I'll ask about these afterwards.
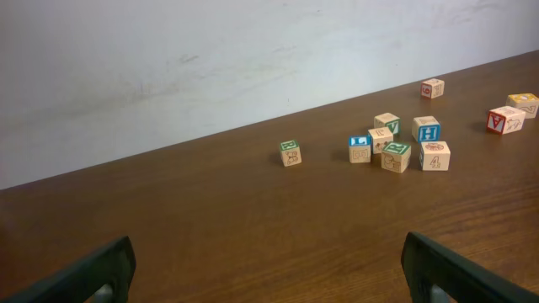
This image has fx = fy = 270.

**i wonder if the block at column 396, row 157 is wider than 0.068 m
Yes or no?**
No

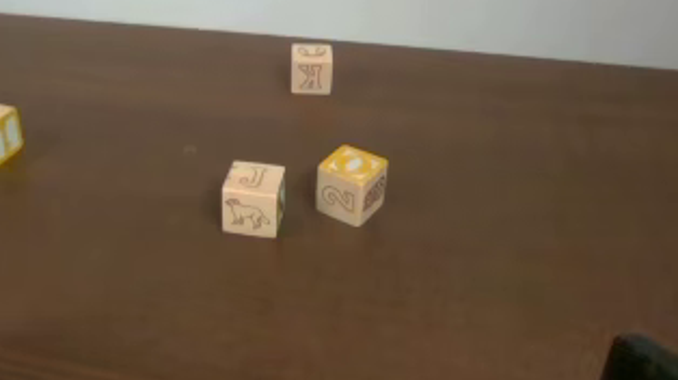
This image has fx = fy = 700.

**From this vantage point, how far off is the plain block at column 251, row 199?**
Approximately 0.378 m

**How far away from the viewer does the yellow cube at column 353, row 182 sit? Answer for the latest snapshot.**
Approximately 0.389 m

